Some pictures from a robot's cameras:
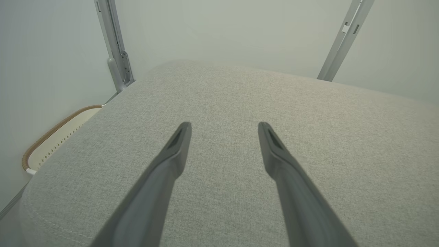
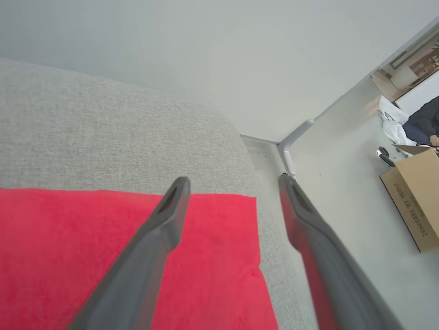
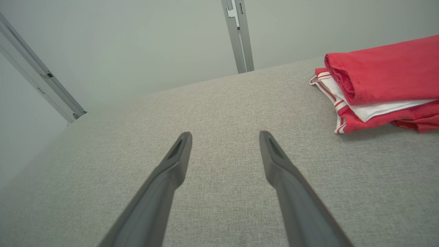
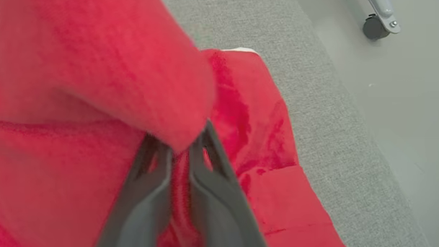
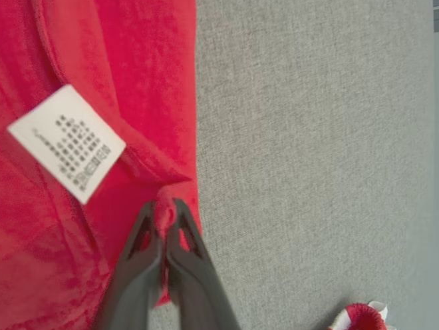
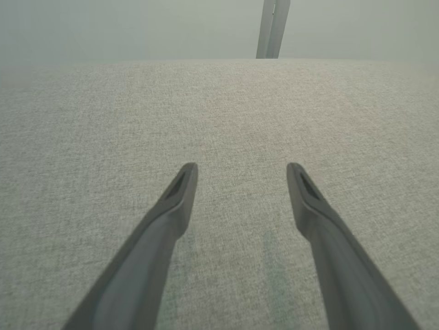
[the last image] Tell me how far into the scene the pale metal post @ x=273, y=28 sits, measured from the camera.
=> 58.7 centimeters
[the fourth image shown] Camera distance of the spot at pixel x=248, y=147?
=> 25.2 centimeters
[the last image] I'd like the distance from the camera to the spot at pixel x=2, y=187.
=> 14.6 centimeters
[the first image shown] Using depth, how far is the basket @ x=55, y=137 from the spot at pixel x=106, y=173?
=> 45.9 centimeters
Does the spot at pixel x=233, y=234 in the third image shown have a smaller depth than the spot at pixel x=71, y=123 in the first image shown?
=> Yes
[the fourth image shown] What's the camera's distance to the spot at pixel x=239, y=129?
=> 25.6 centimeters
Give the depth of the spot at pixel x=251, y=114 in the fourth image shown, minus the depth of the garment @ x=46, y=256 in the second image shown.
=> 14.1 centimeters
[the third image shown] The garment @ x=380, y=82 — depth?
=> 19.9 centimeters
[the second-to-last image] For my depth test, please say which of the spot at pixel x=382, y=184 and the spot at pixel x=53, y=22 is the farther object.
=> The spot at pixel x=382, y=184
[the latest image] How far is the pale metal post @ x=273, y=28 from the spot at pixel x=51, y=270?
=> 67.9 centimeters
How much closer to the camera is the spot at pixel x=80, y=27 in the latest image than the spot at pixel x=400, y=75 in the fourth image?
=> 44.2 centimeters
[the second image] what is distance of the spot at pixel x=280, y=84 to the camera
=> 65.4 centimeters
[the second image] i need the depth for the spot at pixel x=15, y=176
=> 17.2 centimeters
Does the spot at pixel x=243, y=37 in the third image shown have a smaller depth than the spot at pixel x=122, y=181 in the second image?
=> No
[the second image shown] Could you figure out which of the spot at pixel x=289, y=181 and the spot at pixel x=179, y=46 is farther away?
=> The spot at pixel x=179, y=46
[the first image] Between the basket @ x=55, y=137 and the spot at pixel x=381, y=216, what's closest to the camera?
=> The spot at pixel x=381, y=216
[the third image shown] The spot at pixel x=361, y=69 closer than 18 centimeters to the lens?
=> No
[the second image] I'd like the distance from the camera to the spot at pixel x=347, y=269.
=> 6.4 centimeters
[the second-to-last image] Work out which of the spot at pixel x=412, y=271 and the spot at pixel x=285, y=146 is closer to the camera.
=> The spot at pixel x=285, y=146
